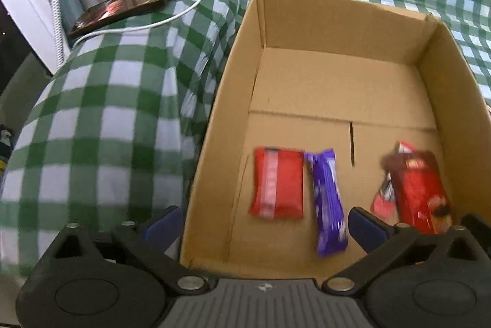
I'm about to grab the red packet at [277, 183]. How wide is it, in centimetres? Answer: 5.4 centimetres
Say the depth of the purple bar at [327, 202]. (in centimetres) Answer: 24.4 centimetres
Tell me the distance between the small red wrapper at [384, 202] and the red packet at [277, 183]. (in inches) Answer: 4.8 inches
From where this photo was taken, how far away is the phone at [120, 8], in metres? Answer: 0.259 metres
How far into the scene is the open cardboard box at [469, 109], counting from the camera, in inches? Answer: 9.0 inches
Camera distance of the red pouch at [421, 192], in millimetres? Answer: 251 millimetres
